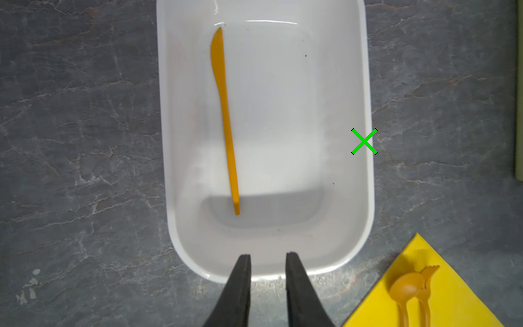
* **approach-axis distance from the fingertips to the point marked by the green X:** 81 millimetres
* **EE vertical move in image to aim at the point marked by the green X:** Up
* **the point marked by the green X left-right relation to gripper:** Right
